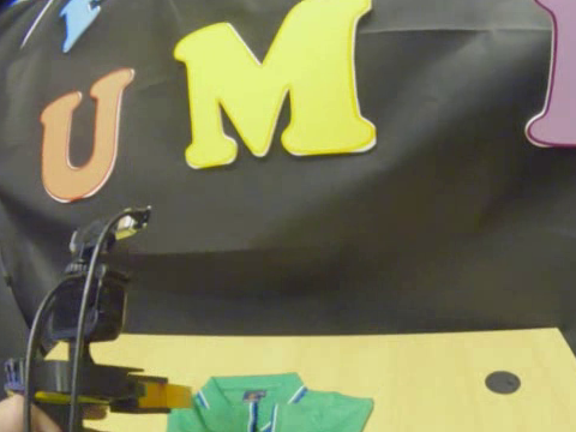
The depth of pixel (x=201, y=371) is 60.7 cm.
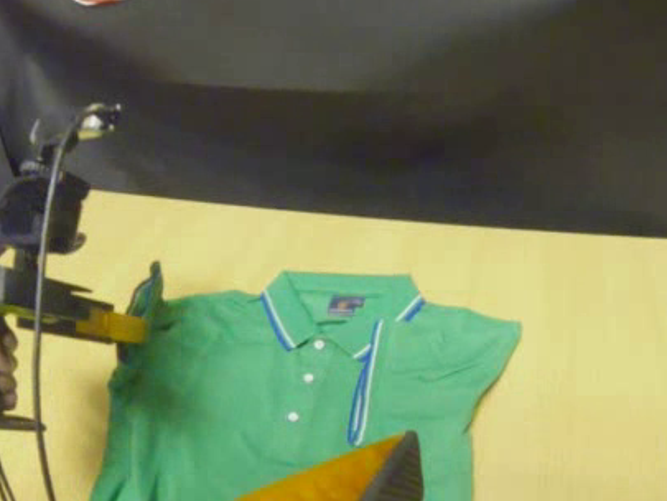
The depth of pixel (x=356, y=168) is 69.7 cm.
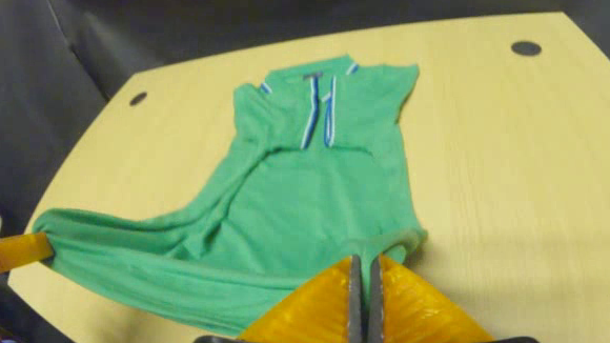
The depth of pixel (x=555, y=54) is 41.0 cm.
